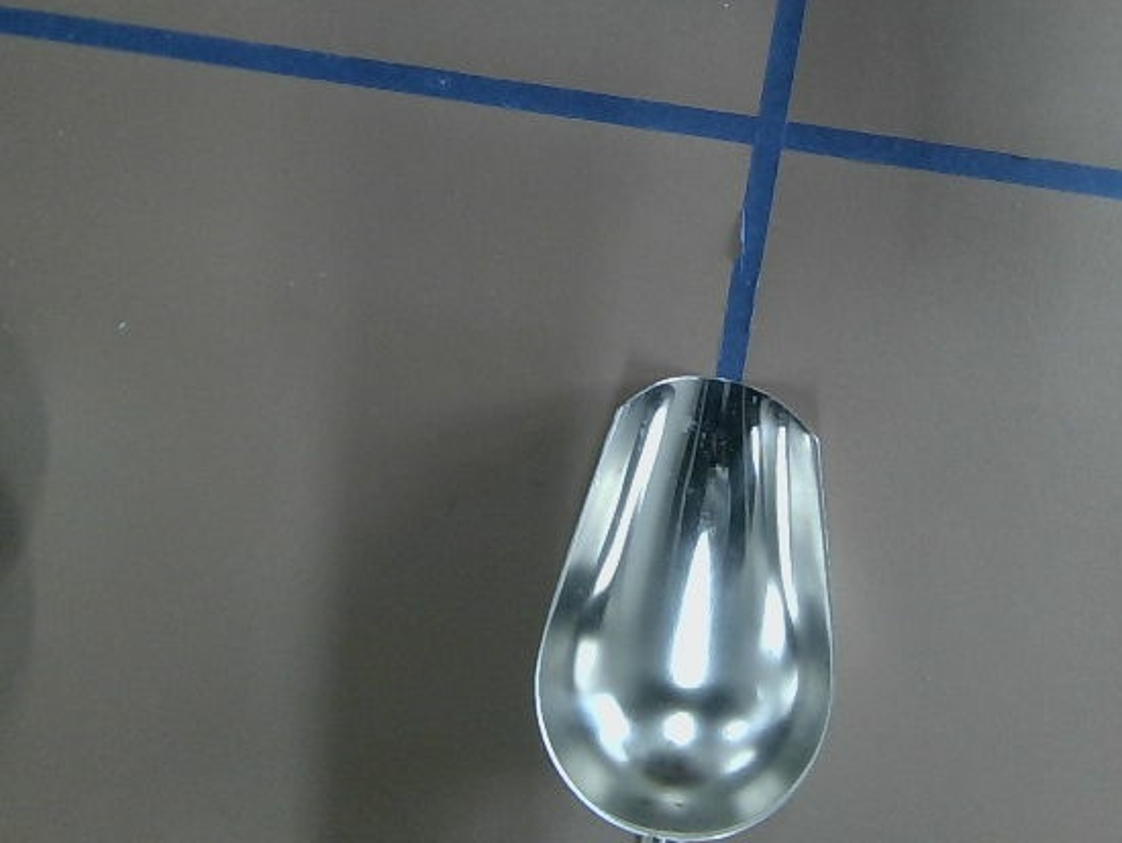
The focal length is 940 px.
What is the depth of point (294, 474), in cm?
34.6
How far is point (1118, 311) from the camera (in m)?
0.328
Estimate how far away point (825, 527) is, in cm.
32.5
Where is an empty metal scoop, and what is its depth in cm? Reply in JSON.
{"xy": [686, 680], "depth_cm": 31.6}
